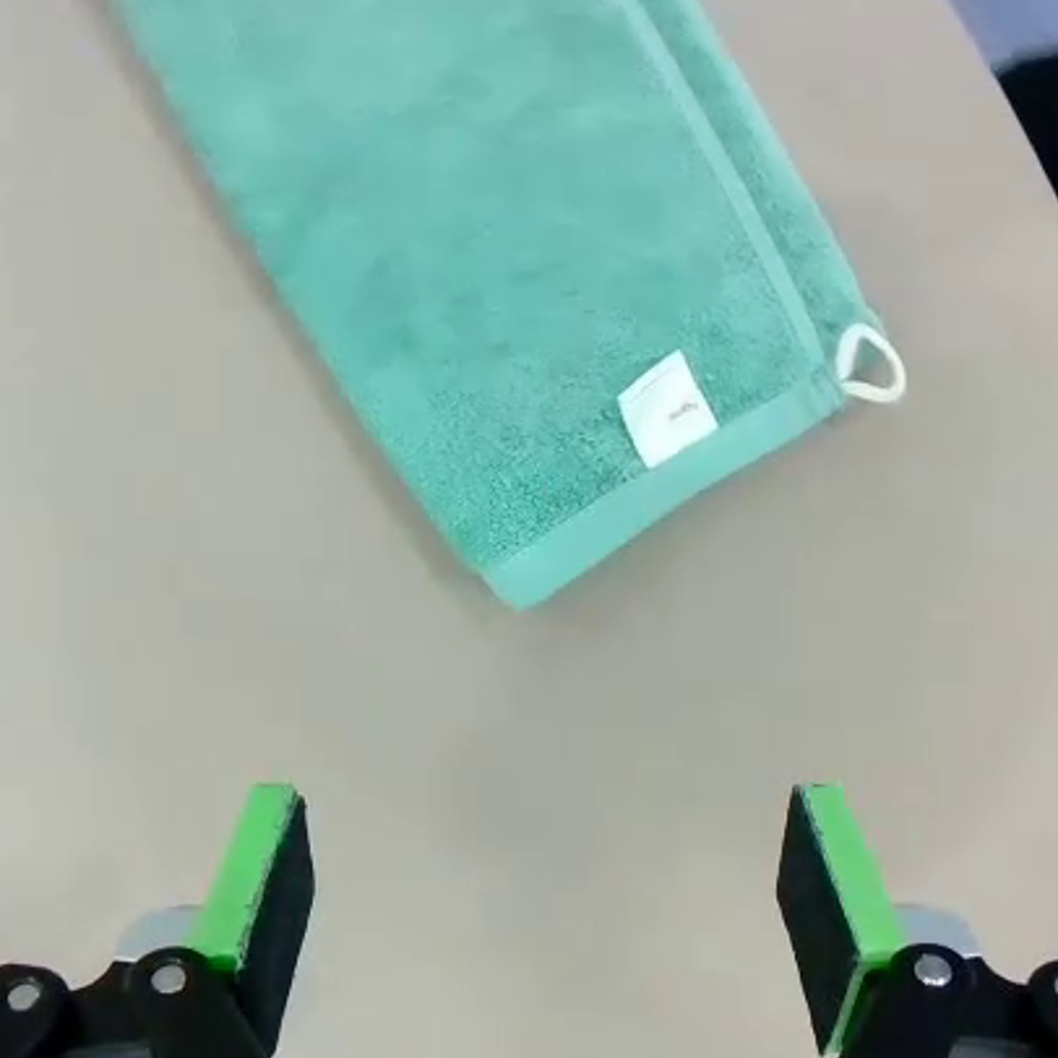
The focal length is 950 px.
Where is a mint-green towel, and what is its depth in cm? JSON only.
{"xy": [496, 160], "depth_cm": 30.6}
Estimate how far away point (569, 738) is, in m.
0.365
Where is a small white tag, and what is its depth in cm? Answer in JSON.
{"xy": [663, 407], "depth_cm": 33.6}
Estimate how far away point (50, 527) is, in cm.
31.9
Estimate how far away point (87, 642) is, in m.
0.331
